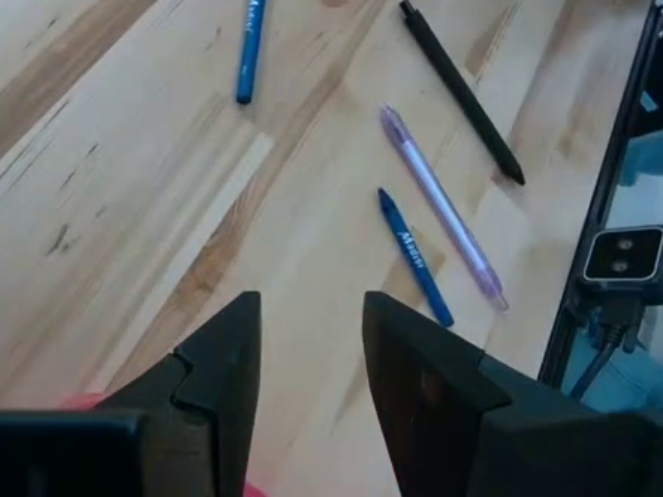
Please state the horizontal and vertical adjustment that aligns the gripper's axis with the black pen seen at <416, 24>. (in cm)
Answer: 7.9cm right / 7.5cm up.
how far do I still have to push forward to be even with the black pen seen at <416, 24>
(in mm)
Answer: 237mm.
